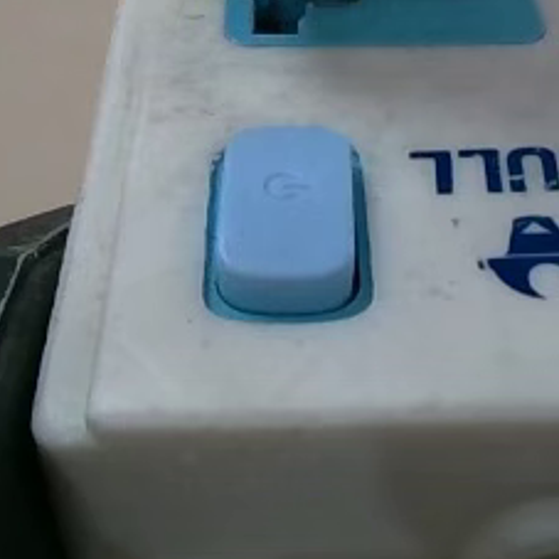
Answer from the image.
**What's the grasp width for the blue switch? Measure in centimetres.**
1.0cm.

